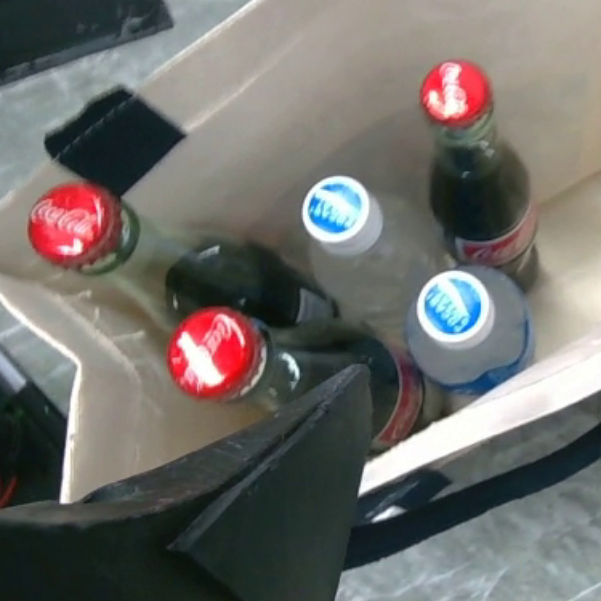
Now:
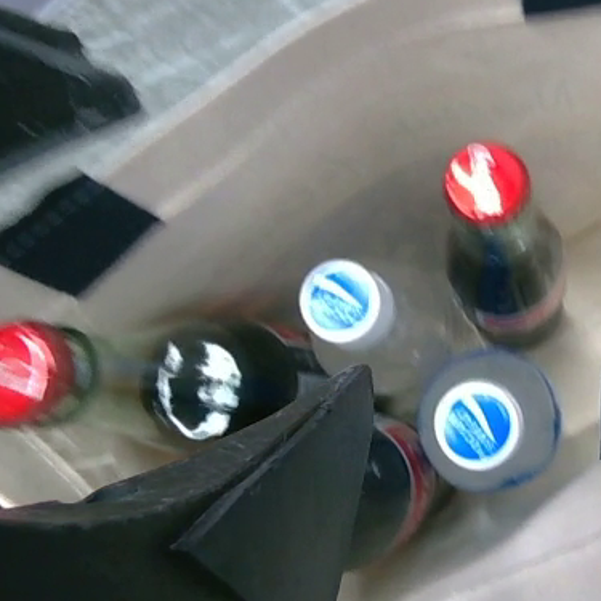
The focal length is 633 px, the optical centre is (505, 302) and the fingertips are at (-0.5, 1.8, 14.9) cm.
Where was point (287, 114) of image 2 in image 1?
[290, 50]
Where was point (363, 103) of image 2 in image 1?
[354, 46]
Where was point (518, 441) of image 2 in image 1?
[488, 318]
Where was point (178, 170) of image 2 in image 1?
[200, 92]
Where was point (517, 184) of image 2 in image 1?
[479, 90]
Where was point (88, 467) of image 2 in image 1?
[120, 344]
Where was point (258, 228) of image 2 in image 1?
[267, 158]
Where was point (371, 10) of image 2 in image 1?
out of view
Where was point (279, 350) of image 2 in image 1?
[284, 267]
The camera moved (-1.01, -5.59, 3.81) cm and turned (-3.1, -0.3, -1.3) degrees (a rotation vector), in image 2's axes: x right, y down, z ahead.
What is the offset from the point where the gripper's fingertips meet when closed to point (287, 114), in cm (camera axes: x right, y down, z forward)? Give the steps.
In image 1: (290, 50)
Lens distortion: small
With the camera's turn undone = (290, 50) rotated by (3.1, 0.3, 1.3) degrees = (295, 5)
Parallax in y = 5 - 114 = -109 px
Pixels from centre = 5 - 302 = -297 px
Depth = (focal length * move down - pixels from centre * move ahead) / parallax = (633 * (-5.59) - (-297) * 3.81) / (-109) = (-3538.47 - (-1131.57)) / (-109) = -2406.9 / (-109) = 22.1 cm
Right of the camera = (x - centre x) * depth / focal length = (287 - 505) * 22.1 / 633 = -7.6 cm
Down from the camera = (y - centre y) * depth / focal length = (114 - 302) * 22.1 / 633 = -6.6 cm
Offset = (right, down, depth) - fingertips = (-7.6, -6.6, 22.1) - (-0.5, 1.8, 14.9) = (-7.1, -8.4, 7.2) cm
Between the fingers? no
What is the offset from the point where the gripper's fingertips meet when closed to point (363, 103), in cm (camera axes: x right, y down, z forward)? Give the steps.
In image 1: (354, 46)
Lens distortion: small
With the camera's turn undone = (354, 46) rotated by (3.1, 0.3, 1.3) degrees = (360, 2)
Parallax in y = 2 - 103 = -101 px
Pixels from centre = 2 - 302 = -300 px
Depth = (focal length * move down - pixels from centre * move ahead) / parallax = (633 * (-5.59) - (-300) * 3.81) / (-101) = (-3538.47 - (-1143)) / (-101) = -2395.47 / (-101) = 23.7 cm
Right of the camera = (x - centre x) * depth / focal length = (363 - 505) * 23.7 / 633 = -5.3 cm
Down from the camera = (y - centre y) * depth / focal length = (103 - 302) * 23.7 / 633 = -7.5 cm
Offset = (right, down, depth) - fingertips = (-5.3, -7.5, 23.7) - (-0.5, 1.8, 14.9) = (-4.8, -9.3, 8.8) cm
Between the fingers? no
